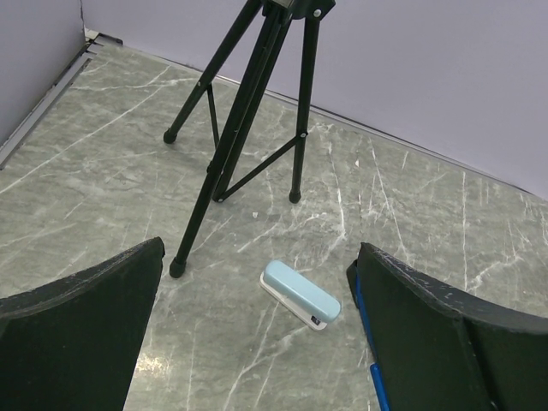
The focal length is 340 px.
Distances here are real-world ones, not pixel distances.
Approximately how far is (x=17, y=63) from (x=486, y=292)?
798 mm

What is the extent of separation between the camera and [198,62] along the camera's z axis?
638mm

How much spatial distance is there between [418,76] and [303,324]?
0.501 m

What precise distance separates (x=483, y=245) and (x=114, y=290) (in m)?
0.694

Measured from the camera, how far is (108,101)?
0.525 meters

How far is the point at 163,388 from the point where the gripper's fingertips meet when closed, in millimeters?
279

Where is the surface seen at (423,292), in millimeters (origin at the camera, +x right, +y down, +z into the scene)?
(40, 23, 89)

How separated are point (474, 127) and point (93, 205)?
722 millimetres

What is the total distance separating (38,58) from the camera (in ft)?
1.614

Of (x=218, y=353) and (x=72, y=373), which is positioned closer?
(x=72, y=373)

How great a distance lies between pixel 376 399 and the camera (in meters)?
0.409

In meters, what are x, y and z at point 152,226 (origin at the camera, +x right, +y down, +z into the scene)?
(-0.156, 0.025, 0.436)

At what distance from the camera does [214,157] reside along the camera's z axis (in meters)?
0.318

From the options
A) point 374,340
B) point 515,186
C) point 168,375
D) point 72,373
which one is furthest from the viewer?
point 515,186

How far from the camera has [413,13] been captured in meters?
0.542

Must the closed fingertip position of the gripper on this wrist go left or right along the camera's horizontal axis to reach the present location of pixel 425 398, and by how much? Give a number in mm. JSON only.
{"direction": "right", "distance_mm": 44}

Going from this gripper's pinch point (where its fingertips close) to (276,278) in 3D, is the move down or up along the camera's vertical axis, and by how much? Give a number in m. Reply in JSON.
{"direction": "down", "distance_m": 0.069}

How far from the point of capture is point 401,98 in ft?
2.187

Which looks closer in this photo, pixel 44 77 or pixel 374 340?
pixel 374 340

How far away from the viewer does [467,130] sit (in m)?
0.701

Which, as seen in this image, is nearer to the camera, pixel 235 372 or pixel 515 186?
pixel 235 372

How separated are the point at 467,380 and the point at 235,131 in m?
0.268

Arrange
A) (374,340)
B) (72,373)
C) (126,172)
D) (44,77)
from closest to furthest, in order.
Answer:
(72,373) → (374,340) → (126,172) → (44,77)

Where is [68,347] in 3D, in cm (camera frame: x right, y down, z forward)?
(-5.0, 3.4, 8.1)

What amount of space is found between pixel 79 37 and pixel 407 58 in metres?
0.592

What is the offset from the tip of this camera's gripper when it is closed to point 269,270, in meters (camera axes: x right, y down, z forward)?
(0.001, 0.060, 0.268)

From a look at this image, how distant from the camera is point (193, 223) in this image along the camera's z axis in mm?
359
